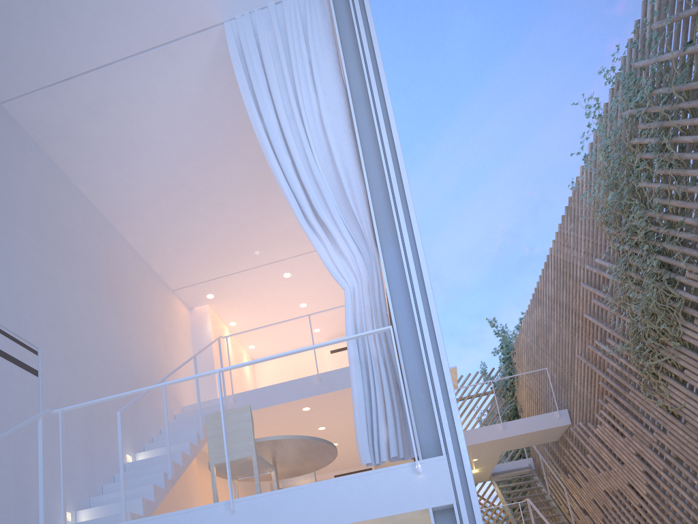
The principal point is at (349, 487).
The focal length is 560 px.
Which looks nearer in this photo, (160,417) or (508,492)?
(160,417)

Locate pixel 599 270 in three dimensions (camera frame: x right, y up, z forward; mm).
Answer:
(1932, 1673, 4324)

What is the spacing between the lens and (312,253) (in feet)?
14.2

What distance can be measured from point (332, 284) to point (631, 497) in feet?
9.82

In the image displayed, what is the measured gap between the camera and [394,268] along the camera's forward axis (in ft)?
6.95

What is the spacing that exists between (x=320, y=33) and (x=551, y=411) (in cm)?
463

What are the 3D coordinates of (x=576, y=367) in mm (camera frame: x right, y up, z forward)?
(2146, 1135, 5294)

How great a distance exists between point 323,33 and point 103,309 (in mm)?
1912

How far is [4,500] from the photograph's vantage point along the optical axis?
93.3 inches

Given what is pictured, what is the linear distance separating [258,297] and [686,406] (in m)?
3.32

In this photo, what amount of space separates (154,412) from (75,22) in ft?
6.67

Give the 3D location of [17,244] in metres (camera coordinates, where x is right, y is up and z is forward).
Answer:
(-1.64, 1.20, 2.77)

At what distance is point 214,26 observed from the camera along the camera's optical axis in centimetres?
267

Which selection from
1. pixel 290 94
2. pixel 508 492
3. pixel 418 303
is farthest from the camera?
pixel 508 492

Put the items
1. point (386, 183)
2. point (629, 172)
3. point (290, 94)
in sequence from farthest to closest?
1. point (629, 172)
2. point (290, 94)
3. point (386, 183)

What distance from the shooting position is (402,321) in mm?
2061

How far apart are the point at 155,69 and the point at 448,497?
106 inches

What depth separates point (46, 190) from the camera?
3.10m

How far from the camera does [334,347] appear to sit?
18.3ft

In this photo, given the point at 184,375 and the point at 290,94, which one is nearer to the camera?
the point at 290,94

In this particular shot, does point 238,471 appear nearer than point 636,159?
Yes

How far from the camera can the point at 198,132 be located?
3.19 meters

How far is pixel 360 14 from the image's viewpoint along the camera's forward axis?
7.64 ft
